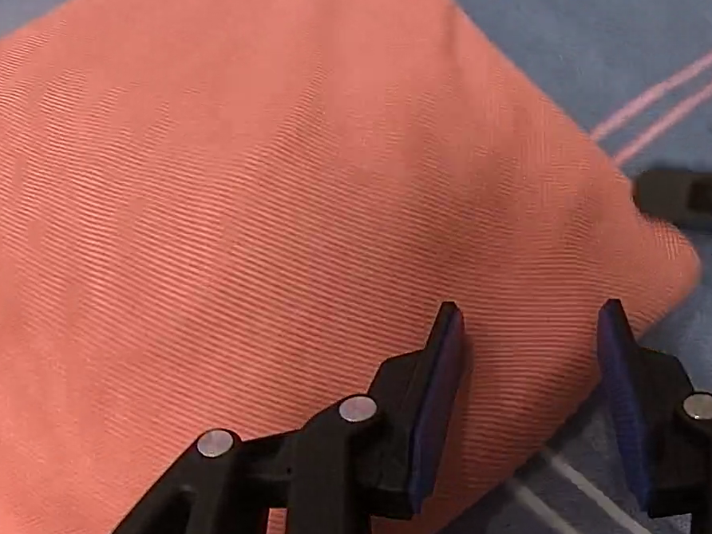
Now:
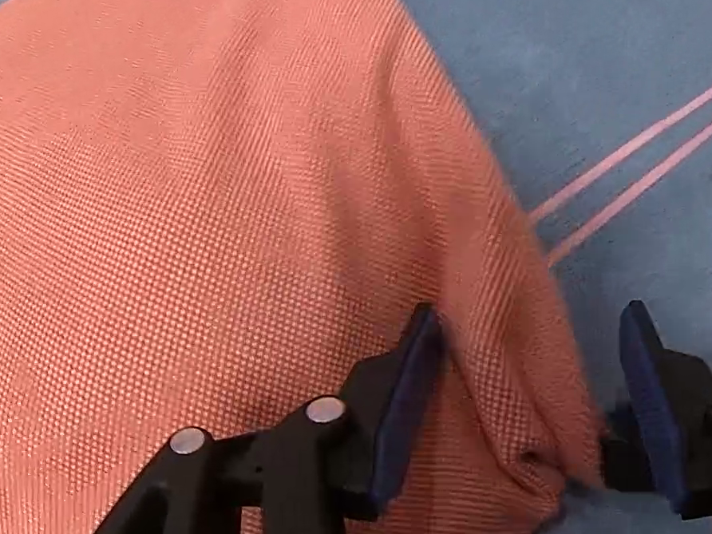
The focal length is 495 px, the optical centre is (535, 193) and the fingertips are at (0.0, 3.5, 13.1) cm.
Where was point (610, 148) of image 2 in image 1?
[620, 104]
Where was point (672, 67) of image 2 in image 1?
[674, 42]
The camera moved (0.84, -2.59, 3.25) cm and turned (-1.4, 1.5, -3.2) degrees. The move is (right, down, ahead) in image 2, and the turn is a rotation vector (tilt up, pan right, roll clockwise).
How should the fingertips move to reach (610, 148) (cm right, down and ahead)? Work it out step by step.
In image 1: (620, 104)
Lens distortion: small
With the camera's turn undone = (620, 104) rotated by (1.4, -1.5, 3.2) degrees = (612, 96)
Disparity in y = 96 - 148 = -52 px
Pixels from centre = 96 - 193 = -97 px
Depth = (focal length * move down - pixels from centre * move ahead) / disparity = (495 * (-2.59) - (-97) * 3.25) / (-52) = (-1282.05 - (-315.25)) / (-52) = -966.8 / (-52) = 18.6 cm
Right of the camera = (x - centre x) * depth / focal length = (610 - 535) * 18.6 / 495 = 2.8 cm
Down from the camera = (y - centre y) * depth / focal length = (148 - 193) * 18.6 / 495 = -1.7 cm
Offset = (right, down, depth) - fingertips = (2.8, -1.7, 18.6) - (0.0, 3.5, 13.1) = (2.8, -5.2, 5.5) cm
Between the fingers? no
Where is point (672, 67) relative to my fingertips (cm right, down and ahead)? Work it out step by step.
In image 1: (674, 42)
Lens distortion: too large to triangulate
Depth by eye: about 22.3 cm
Right of the camera: about 6.5 cm
Down from the camera: about -6.0 cm
Offset = (right, down, depth) - fingertips = (6.5, -6.0, 22.3) - (0.0, 3.5, 13.1) = (6.5, -9.5, 9.2) cm
Between the fingers? no
